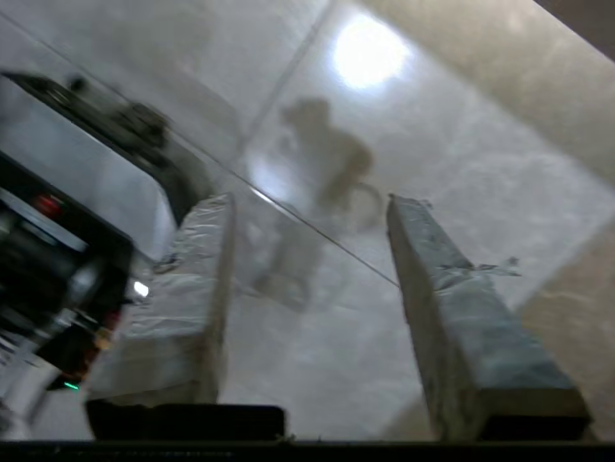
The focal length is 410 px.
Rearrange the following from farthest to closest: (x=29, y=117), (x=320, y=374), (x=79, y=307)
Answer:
(x=320, y=374)
(x=79, y=307)
(x=29, y=117)

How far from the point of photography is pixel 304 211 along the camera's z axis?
733mm

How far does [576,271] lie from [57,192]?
799 mm

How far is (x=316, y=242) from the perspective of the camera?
2.451 feet

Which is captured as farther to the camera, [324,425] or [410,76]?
[324,425]

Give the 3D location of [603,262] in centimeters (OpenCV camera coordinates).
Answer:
(46.8, 5.0, 68.7)

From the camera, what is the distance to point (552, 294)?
724mm

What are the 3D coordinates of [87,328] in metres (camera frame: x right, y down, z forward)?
(-0.354, 0.156, 0.635)

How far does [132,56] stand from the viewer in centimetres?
68.0

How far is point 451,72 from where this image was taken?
64.5 centimetres

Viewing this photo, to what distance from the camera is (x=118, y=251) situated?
531 millimetres

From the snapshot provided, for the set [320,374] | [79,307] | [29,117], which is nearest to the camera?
[29,117]

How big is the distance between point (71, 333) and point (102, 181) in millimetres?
298

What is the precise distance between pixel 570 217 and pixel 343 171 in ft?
1.212

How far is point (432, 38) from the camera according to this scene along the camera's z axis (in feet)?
2.078

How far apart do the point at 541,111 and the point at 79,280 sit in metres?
0.753

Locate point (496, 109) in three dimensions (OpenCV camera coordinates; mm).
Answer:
(288, -186, 655)

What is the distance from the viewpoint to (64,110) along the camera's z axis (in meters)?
0.490

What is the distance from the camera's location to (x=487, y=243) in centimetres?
71.4

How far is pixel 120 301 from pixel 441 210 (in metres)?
0.545

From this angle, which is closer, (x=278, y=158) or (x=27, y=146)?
(x=27, y=146)

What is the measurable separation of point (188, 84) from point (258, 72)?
12.3cm
